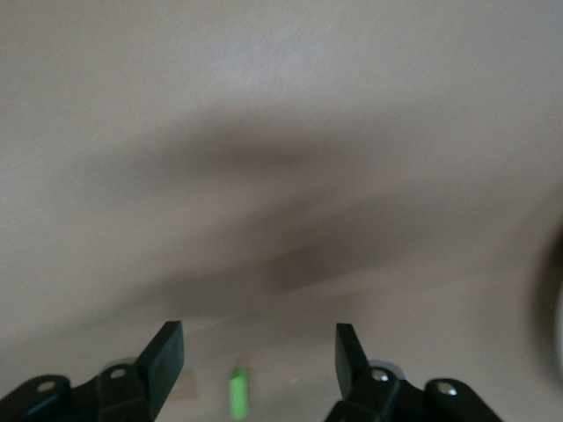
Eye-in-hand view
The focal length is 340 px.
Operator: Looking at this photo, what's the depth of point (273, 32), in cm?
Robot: 15.8 cm
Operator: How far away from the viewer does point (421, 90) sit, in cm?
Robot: 16.5 cm
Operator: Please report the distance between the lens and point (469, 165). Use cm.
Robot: 17.5 cm
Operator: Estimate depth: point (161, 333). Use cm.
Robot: 13.9 cm
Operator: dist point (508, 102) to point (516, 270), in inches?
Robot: 3.7 in
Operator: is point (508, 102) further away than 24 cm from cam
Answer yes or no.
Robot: no
